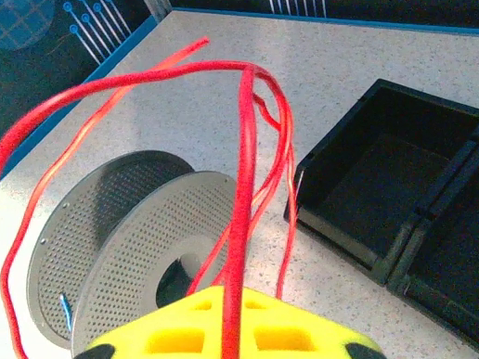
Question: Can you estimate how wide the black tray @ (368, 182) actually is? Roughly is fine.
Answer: 0.12 meters

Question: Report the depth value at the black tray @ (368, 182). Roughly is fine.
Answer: 0.41 meters

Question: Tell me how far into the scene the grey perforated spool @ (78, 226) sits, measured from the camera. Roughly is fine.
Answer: 0.28 meters

